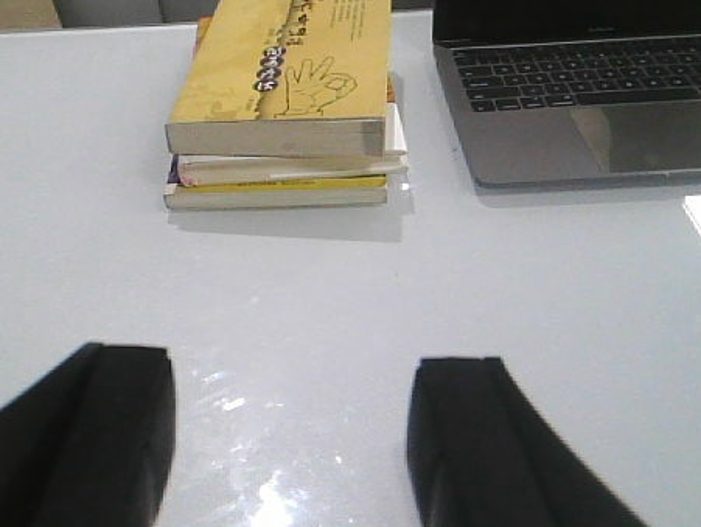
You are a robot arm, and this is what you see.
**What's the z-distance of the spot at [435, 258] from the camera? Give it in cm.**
48.1 cm

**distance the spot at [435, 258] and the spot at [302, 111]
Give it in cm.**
12.7 cm

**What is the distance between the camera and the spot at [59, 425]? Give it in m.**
0.091 m

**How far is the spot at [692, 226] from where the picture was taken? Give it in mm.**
501 mm

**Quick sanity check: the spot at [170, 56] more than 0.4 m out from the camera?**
Yes

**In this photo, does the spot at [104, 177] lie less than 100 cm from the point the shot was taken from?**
Yes

